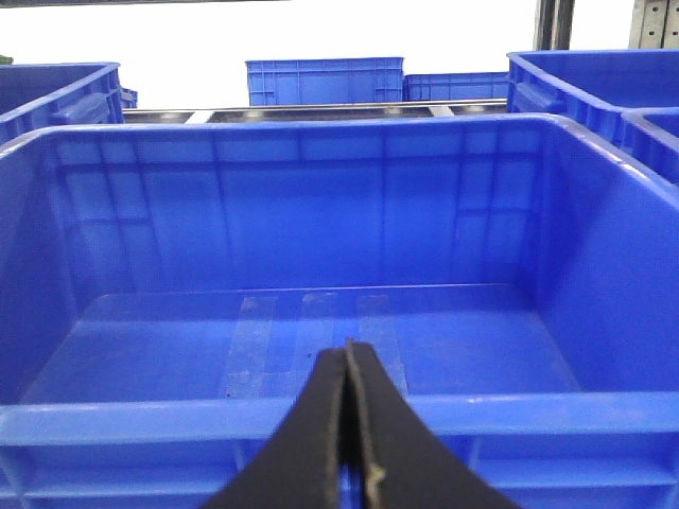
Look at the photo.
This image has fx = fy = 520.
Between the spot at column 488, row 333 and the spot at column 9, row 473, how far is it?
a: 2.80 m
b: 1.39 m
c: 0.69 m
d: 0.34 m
d
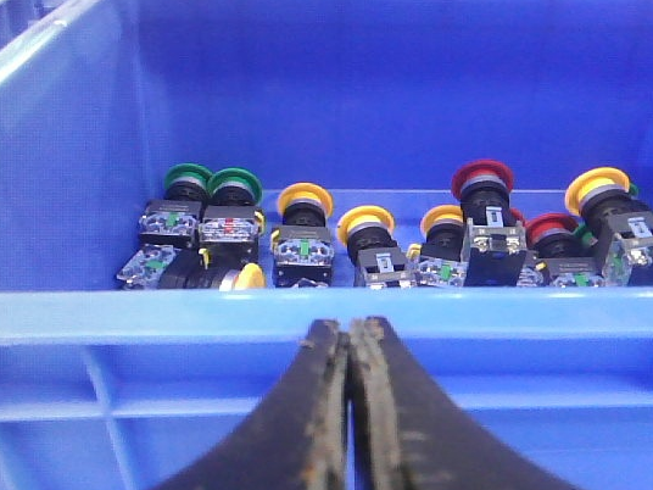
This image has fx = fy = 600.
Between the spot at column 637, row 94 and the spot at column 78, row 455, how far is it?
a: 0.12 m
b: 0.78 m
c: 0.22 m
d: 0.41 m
d
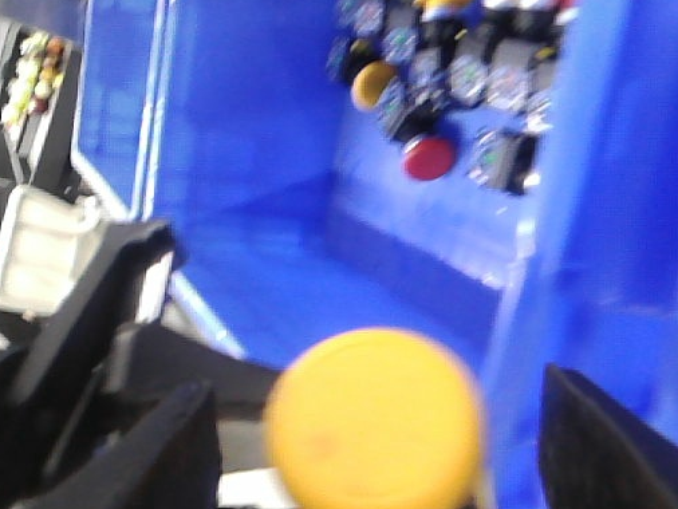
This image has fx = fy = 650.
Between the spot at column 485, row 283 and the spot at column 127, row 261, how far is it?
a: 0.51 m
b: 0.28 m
b
